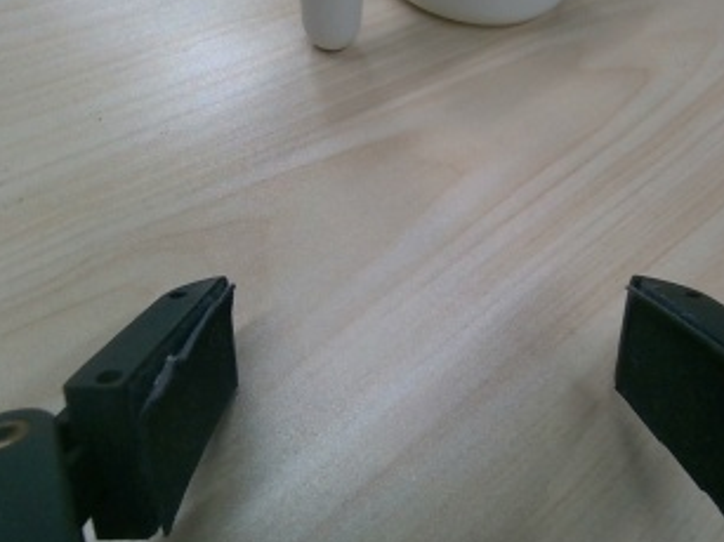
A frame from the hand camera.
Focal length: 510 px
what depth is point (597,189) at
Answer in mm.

137 mm

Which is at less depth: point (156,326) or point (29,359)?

point (156,326)

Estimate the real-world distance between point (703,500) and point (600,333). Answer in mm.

38 mm

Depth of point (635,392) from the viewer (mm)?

92 mm

